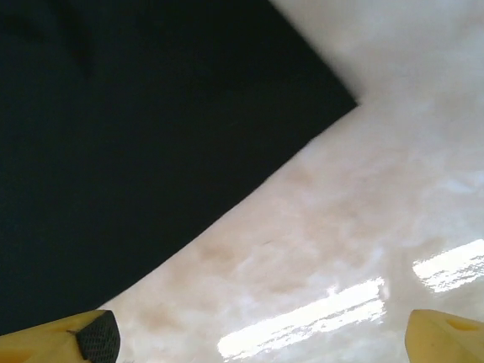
What left-right and up-down translation of the end effector aligns it with the black t-shirt seen at 118,122, leaving depth alone, in cm? Answer in JSON. Count right and up as positive.
Answer: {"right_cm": -8.0, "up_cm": 3.2}
How far forward must the end effector still travel before its fingertips come level with the black t-shirt seen at 118,122, in cm? Answer in JSON.
Answer: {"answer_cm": 11.8}
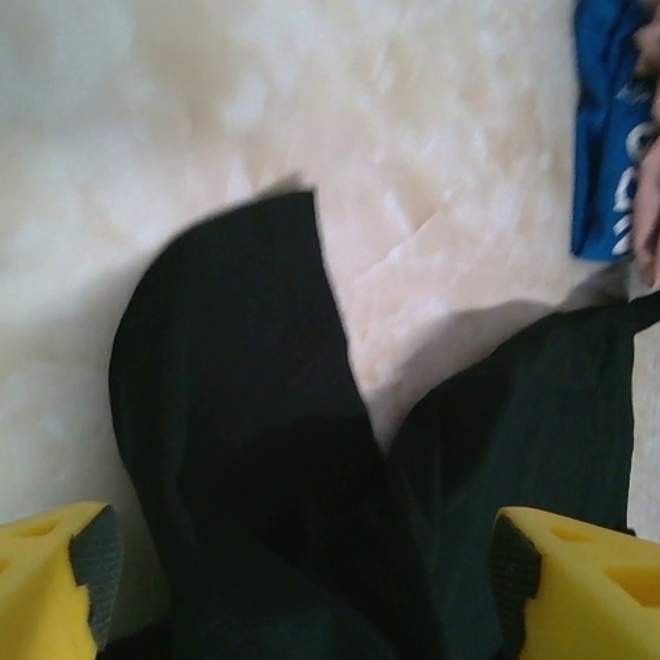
What left-right and up-down translation of the end effector aligns it with the blue t-shirt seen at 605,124, leaving depth alone, in cm? Answer in JSON. Count right and up as positive.
Answer: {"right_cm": 20.4, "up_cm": 4.1}
How far forward must the end effector still travel before its fingertips come level with the blue t-shirt, in cm? Answer in JSON.
Answer: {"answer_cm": 32.2}
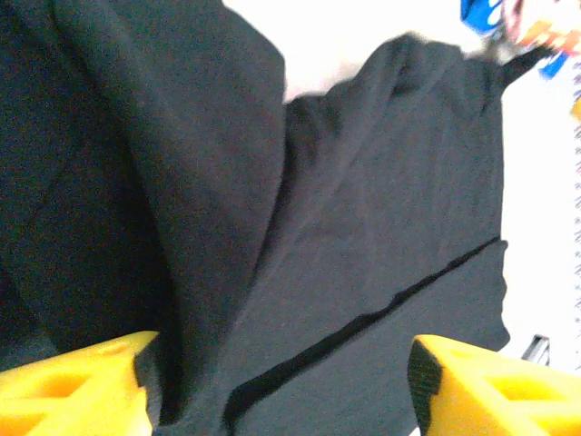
How far forward must the end effector still travel before its fingertips come level with the black cloth seen at 381,182, in cm? Answer in JSON.
Answer: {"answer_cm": 17.8}
